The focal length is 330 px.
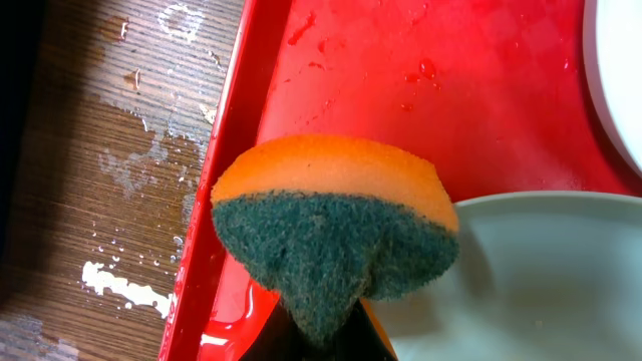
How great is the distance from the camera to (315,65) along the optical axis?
0.453 feet

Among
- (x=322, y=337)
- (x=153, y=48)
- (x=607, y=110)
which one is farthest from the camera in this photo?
(x=153, y=48)

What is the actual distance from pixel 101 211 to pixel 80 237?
0.056 feet

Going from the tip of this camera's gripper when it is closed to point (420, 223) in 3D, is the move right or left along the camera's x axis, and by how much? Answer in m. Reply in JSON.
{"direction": "right", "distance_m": 0.022}

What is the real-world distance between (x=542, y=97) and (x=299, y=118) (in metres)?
0.101

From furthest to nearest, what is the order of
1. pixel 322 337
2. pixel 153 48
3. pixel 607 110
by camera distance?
pixel 153 48 > pixel 607 110 > pixel 322 337

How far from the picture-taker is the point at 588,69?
0.126m

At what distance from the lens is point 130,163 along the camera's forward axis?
14.8 centimetres

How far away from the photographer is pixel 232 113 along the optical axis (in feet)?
0.429

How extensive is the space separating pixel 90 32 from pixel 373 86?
0.423 feet

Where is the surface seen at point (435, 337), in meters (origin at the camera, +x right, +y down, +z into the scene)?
(0.044, 0.061, 0.126)

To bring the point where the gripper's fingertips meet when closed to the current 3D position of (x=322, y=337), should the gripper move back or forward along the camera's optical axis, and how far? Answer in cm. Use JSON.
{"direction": "back", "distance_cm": 2.7}

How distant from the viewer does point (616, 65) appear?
119 millimetres

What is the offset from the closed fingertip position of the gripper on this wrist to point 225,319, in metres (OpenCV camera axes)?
(-0.043, 0.030, 0.053)

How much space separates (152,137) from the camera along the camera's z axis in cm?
14.7

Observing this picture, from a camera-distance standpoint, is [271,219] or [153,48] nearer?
[271,219]

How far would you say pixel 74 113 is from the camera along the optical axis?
148mm

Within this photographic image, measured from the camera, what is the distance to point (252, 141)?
0.464ft

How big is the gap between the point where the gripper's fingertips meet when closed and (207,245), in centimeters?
6.3

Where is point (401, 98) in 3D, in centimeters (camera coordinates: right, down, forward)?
(3.4, -3.5, 13.7)

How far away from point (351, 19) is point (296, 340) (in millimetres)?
123

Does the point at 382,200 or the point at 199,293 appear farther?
the point at 199,293

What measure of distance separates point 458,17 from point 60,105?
7.09 inches

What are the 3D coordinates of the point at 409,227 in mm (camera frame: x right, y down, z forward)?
(19, 10, 69)

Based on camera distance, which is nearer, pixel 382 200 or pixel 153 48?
pixel 382 200

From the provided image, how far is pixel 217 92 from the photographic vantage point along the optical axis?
143 millimetres

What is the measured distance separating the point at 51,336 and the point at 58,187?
0.074 meters
